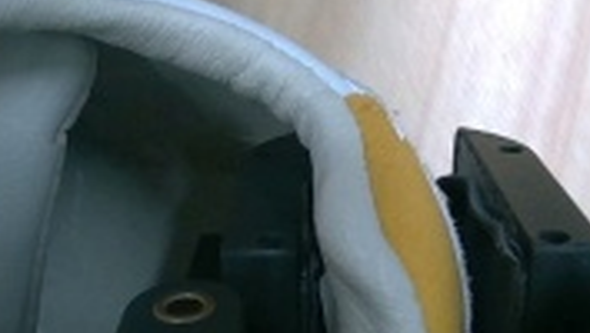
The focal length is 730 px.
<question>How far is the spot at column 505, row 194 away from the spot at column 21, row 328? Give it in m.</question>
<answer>The distance is about 0.068 m.</answer>
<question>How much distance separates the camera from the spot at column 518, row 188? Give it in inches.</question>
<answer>3.5 in or so.</answer>
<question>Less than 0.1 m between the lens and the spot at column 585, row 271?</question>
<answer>yes</answer>
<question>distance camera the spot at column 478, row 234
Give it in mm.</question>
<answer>Depth: 90 mm.</answer>
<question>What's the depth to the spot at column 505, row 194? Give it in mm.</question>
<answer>Roughly 86 mm.</answer>
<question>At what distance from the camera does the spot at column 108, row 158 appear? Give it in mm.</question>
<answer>The spot at column 108, row 158 sits about 114 mm away.</answer>
